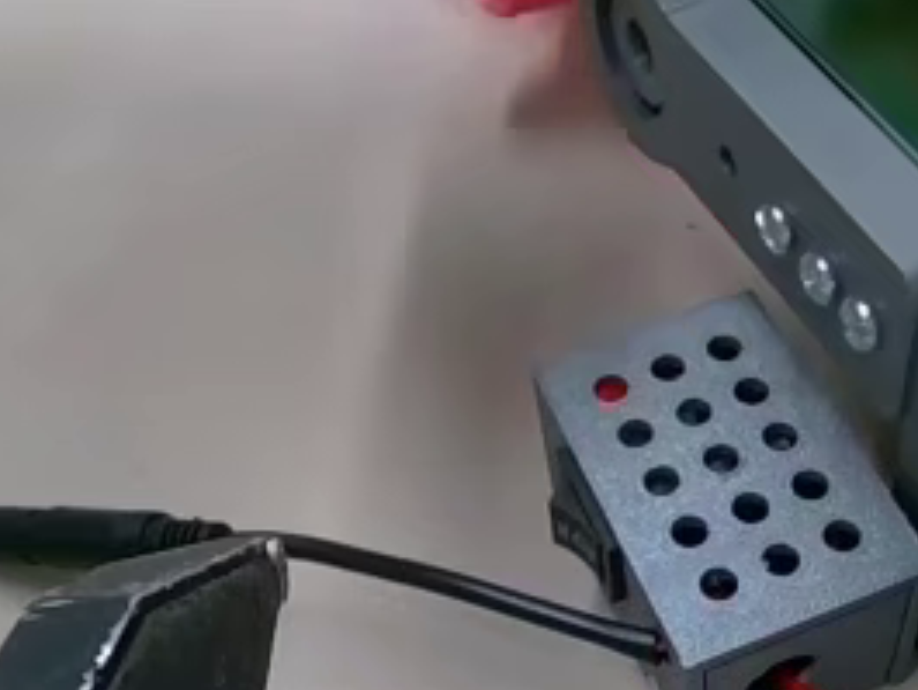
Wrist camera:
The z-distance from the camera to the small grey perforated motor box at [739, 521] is 19.5 cm.
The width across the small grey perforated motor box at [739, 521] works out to 4.4 cm.
